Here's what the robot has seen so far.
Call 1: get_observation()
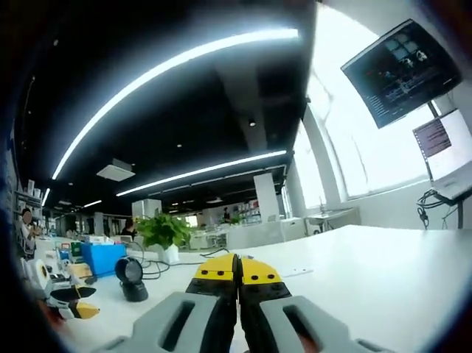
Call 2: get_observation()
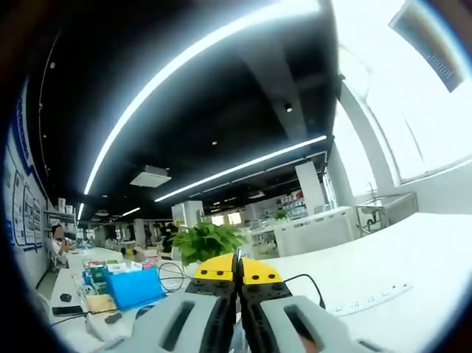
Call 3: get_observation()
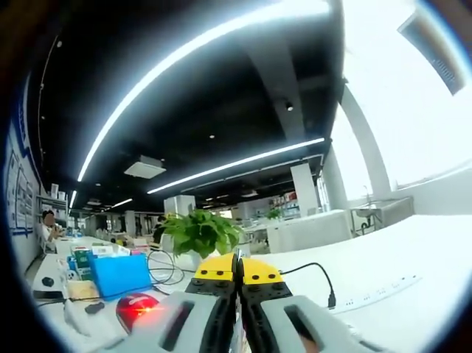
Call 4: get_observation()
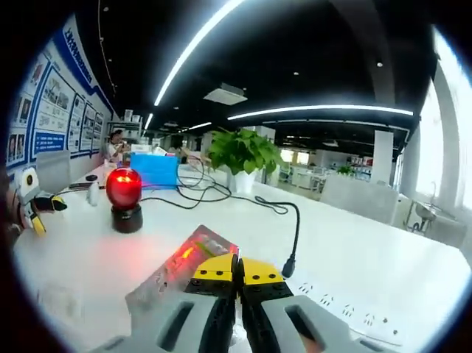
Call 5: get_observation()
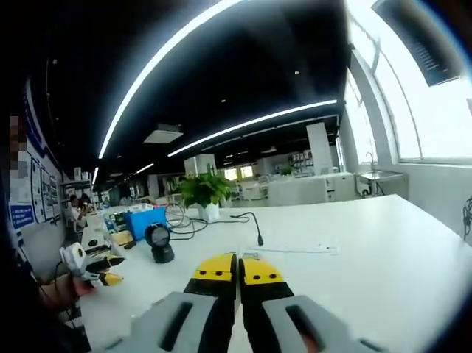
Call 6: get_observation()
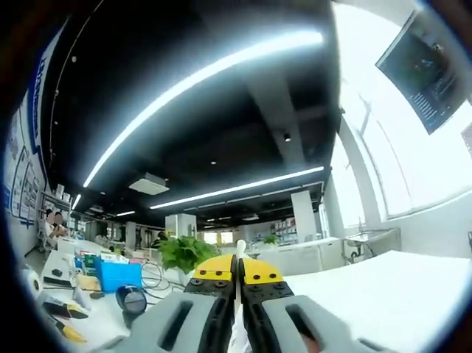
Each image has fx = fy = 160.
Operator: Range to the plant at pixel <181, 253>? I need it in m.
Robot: 0.706 meters
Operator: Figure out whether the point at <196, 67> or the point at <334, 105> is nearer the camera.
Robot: the point at <196, 67>
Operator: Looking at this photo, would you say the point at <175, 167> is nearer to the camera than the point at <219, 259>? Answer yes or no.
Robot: no
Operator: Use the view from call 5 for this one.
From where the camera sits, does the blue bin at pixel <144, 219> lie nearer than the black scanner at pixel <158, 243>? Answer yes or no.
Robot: no
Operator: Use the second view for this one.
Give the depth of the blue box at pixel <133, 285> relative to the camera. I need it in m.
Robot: 0.350 meters
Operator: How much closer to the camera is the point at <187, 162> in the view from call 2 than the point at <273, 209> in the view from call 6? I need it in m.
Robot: 1.453 meters
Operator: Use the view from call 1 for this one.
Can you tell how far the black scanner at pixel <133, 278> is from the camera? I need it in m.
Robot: 0.289 meters
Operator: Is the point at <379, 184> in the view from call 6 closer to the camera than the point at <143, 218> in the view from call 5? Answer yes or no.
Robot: no
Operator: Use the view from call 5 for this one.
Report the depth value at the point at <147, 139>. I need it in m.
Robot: 3.698 meters
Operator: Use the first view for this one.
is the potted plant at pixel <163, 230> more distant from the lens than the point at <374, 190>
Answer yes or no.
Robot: no
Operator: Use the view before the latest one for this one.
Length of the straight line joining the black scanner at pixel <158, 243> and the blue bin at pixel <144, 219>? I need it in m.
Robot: 0.341 meters
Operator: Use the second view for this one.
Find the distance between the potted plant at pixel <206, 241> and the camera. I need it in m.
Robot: 0.633 meters
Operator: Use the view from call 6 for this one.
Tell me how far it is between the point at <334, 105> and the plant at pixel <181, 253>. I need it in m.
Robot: 2.863 meters
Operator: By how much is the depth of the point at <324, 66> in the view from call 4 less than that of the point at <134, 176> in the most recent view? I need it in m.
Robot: 1.458 meters
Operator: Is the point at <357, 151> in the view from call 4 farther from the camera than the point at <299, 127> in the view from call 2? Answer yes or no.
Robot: yes
